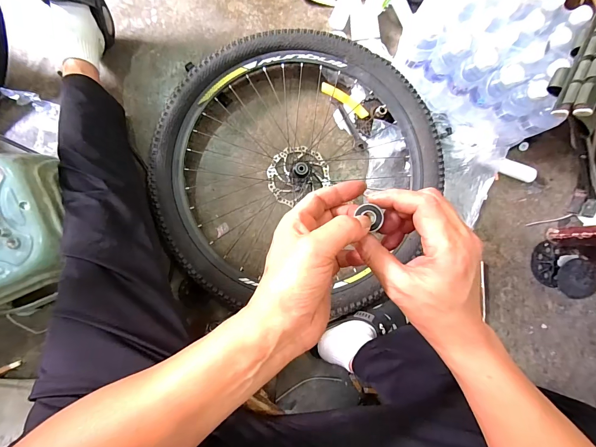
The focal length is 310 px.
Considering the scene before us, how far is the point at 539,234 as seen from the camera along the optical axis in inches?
31.90

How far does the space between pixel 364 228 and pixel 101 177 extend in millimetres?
509

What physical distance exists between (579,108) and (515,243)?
383mm

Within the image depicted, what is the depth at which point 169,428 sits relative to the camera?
8.54 inches

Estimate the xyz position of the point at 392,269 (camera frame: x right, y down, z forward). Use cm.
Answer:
(7.8, 3.8, 25.5)

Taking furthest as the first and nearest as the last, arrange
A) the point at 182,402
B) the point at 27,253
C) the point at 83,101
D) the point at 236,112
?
the point at 236,112 → the point at 83,101 → the point at 27,253 → the point at 182,402

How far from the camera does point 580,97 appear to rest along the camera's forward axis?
0.52 metres

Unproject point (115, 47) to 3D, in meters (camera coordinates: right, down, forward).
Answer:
(-0.443, -0.426, 0.752)

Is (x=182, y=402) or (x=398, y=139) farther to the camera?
(x=398, y=139)

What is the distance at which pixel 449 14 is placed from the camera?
666 mm

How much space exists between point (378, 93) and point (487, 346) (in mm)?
632

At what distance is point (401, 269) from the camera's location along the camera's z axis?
254 millimetres

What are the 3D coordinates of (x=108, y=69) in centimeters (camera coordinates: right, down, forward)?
(-45.4, -36.9, 74.4)

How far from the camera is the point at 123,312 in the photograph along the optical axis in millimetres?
424

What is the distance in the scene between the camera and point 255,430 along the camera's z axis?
0.36 m

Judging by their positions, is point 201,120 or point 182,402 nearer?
point 182,402

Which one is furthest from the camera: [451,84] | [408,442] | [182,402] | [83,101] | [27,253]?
[451,84]

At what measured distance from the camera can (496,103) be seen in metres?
0.68

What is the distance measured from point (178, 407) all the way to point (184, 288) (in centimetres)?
54.1

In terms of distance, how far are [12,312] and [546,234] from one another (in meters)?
1.28

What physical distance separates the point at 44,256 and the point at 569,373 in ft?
3.94

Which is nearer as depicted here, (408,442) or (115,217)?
(408,442)

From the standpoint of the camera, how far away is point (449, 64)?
0.66 meters
